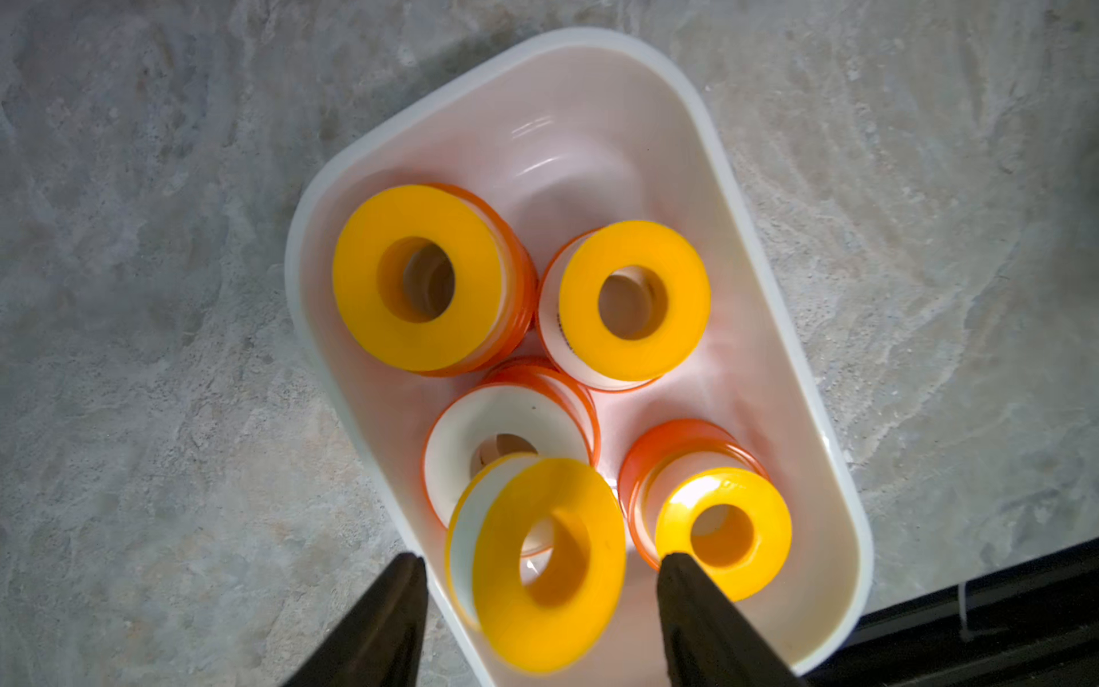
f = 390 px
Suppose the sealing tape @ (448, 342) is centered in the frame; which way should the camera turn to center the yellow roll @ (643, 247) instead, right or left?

right

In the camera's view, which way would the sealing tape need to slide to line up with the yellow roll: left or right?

right

